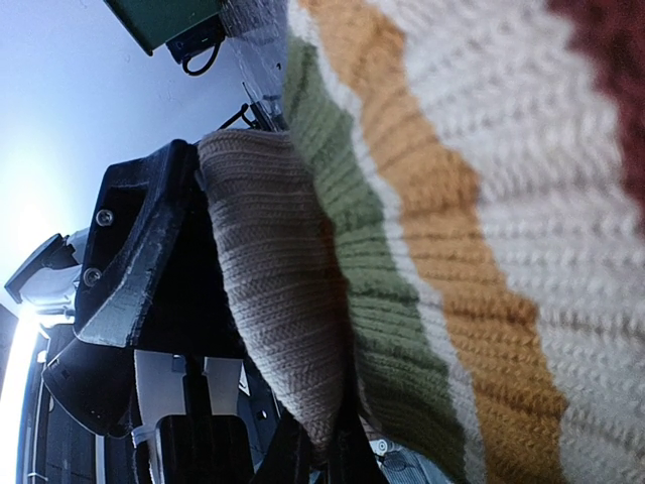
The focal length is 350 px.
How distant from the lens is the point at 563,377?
0.124 ft

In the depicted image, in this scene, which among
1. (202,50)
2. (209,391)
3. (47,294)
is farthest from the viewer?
(202,50)

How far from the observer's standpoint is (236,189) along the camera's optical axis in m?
0.087

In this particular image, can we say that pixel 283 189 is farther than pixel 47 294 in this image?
No

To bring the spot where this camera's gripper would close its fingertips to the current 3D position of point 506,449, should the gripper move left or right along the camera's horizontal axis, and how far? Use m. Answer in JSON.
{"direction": "right", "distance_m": 0.035}

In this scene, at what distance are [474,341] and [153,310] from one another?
0.359 ft

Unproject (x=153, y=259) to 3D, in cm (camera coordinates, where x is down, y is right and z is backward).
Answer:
(0.5, -4.2, -8.3)

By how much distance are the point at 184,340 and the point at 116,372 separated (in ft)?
0.273

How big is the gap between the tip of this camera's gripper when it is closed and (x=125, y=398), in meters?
0.136

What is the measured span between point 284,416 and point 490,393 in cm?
4.7

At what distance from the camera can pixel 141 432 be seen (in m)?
0.123

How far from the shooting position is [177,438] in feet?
0.356

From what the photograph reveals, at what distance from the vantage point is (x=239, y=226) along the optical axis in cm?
8.4

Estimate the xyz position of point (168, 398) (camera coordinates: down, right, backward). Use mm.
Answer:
(70, -65, -134)

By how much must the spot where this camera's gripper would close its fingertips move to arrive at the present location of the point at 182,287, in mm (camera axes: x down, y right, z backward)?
(-34, -51, -32)

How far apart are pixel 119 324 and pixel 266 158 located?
0.071 m

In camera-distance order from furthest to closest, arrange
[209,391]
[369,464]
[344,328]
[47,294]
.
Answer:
1. [47,294]
2. [209,391]
3. [344,328]
4. [369,464]

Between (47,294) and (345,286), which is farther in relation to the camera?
(47,294)

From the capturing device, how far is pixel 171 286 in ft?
0.406

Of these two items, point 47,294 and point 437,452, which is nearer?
point 437,452

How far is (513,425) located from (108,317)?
0.113 m

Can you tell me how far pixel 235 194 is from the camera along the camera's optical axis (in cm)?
8.6

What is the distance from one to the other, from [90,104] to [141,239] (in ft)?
2.567

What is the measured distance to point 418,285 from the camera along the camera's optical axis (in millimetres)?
60

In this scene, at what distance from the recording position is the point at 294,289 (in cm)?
8.3

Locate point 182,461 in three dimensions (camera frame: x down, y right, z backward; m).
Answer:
(0.081, -0.048, -0.104)

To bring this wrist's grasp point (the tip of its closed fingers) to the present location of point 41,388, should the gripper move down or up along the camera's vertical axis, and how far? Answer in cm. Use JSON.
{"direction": "down", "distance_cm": 35.5}
